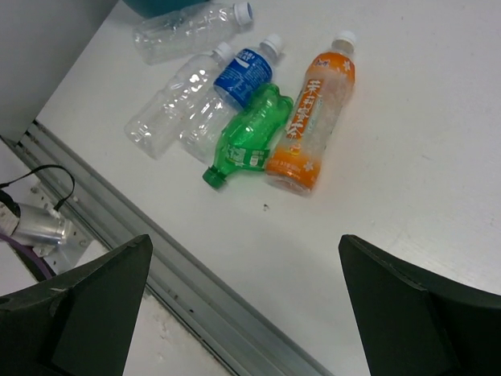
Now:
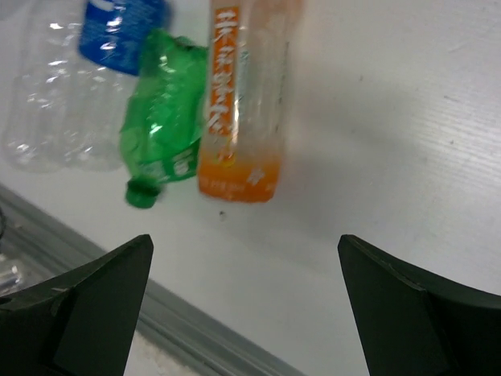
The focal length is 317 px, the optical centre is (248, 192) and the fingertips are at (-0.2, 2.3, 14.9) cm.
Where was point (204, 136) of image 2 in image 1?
[282, 139]
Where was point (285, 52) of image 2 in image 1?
[340, 110]
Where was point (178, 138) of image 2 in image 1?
[259, 143]
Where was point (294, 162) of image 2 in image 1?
[326, 178]
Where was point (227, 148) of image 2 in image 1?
[296, 145]
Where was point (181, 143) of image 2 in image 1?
[259, 146]
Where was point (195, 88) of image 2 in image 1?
[278, 119]
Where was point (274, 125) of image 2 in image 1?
[324, 144]
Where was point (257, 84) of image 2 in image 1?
[323, 118]
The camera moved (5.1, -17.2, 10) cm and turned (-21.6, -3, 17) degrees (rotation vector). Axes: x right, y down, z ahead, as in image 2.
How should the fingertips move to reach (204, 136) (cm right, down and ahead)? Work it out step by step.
Match in image 1: (282, 139)
Lens distortion: small
Corrected for the turn = (282, 139) rotated by (21.6, 3, -17) degrees = (266, -10)
Shift in y = -10 - 136 = -146 px
Pixels from centre = -10 - 192 = -202 px
Depth = (focal length * move down - pixels from centre * move ahead) / shift = (317 * (-17.2) - (-202) * 10) / (-146) = (-5452.4 - (-2020)) / (-146) = -3432.4 / (-146) = 23.5 cm
Right of the camera = (x - centre x) * depth / focal length = (204 - 248) * 23.5 / 317 = -3.3 cm
Down from the camera = (y - centre y) * depth / focal length = (136 - 192) * 23.5 / 317 = -4.2 cm
Offset = (right, down, depth) - fingertips = (-3.3, -4.2, 23.5) - (-0.2, 2.3, 14.9) = (-3.1, -6.5, 8.6) cm
Between the fingers? no
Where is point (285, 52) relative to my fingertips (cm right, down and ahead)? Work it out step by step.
Match in image 1: (340, 110)
Lens distortion: small
Corrected for the turn = (340, 110) rotated by (21.6, 3, -17) degrees = (325, -75)
Shift in y = -75 - 52 = -127 px
Pixels from centre = -75 - 192 = -267 px
Depth = (focal length * move down - pixels from centre * move ahead) / shift = (317 * (-17.2) - (-267) * 10) / (-127) = (-5452.4 - (-2670)) / (-127) = -2782.4 / (-127) = 21.9 cm
Right of the camera = (x - centre x) * depth / focal length = (285 - 248) * 21.9 / 317 = 2.6 cm
Down from the camera = (y - centre y) * depth / focal length = (52 - 192) * 21.9 / 317 = -9.7 cm
Offset = (right, down, depth) - fingertips = (2.6, -9.7, 21.9) - (-0.2, 2.3, 14.9) = (2.8, -12.0, 7.0) cm
Between the fingers? no
